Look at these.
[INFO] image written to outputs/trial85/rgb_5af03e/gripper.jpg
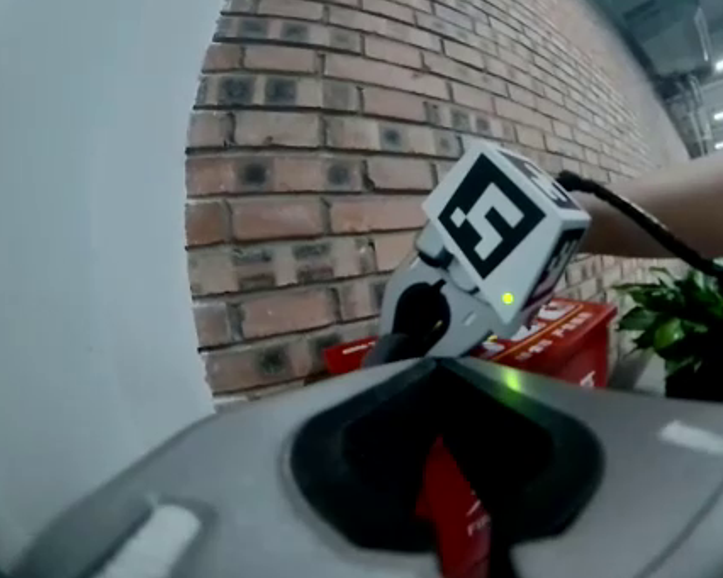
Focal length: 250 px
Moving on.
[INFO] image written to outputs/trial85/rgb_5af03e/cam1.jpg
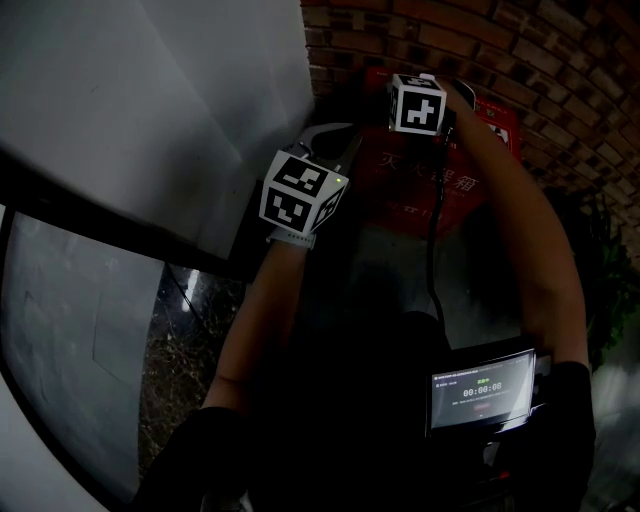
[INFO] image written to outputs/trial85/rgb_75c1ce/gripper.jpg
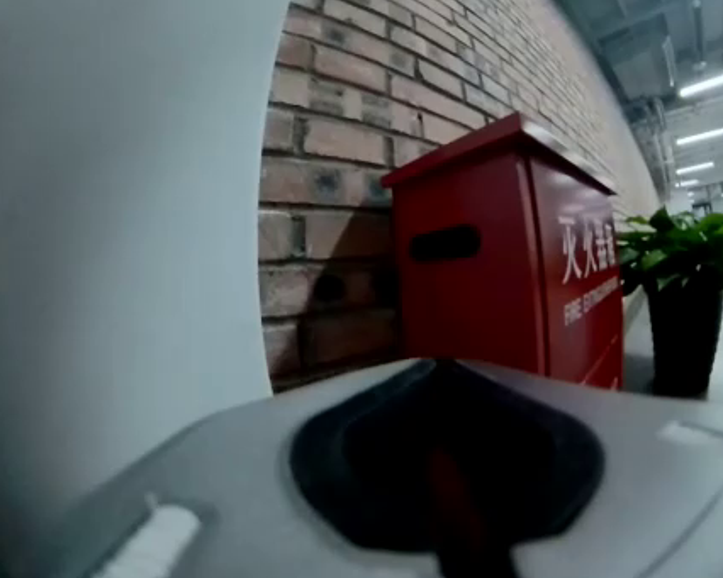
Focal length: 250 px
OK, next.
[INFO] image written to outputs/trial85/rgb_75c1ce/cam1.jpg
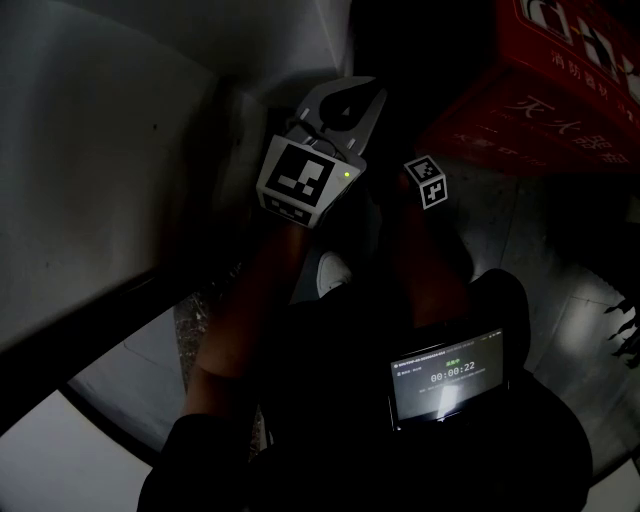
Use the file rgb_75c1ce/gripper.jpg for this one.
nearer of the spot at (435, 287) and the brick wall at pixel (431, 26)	The spot at (435, 287).
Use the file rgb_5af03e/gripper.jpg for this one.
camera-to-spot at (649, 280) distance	76.9 cm.
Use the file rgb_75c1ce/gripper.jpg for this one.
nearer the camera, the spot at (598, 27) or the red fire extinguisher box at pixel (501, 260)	The red fire extinguisher box at pixel (501, 260).
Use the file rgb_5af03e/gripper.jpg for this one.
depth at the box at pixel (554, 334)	24.0 cm.
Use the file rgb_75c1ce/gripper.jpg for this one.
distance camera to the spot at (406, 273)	28.8 cm.
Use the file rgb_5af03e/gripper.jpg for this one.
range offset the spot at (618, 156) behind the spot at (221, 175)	31.9 cm.
